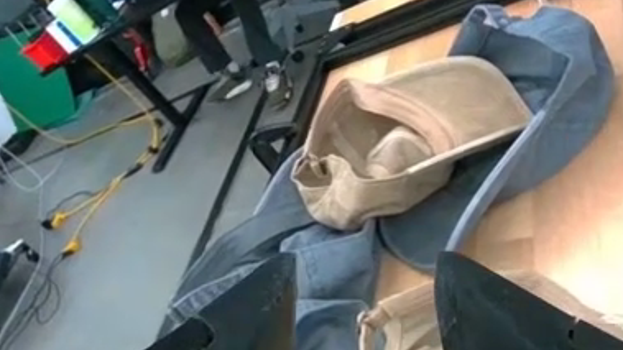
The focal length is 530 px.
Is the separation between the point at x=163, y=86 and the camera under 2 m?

nope

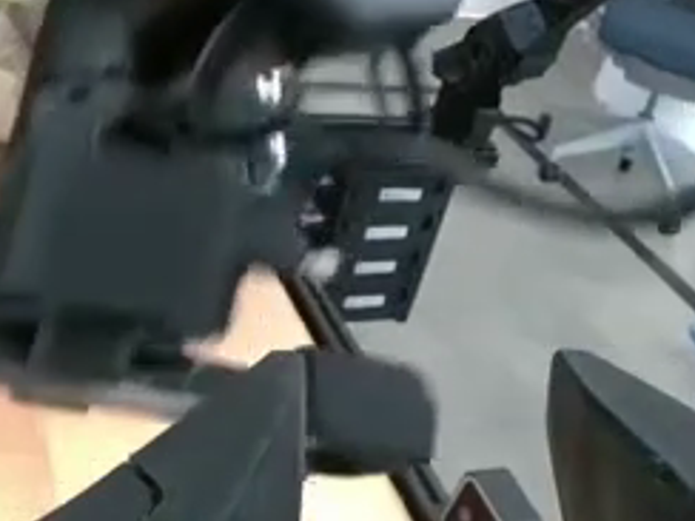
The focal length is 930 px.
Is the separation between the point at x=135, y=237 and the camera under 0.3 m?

yep

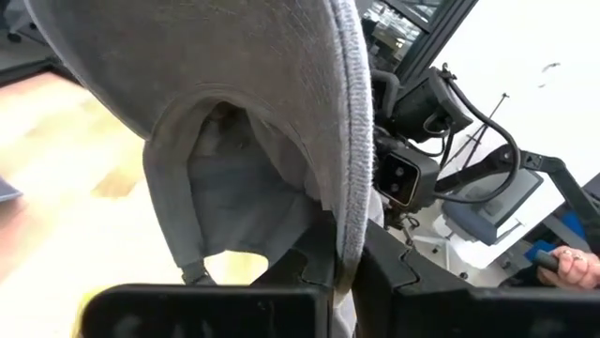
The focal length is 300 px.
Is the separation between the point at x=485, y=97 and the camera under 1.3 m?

nope

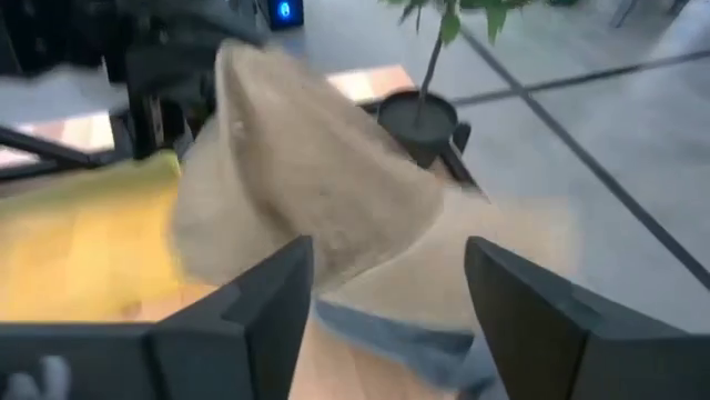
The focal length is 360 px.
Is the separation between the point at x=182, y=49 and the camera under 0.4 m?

yep

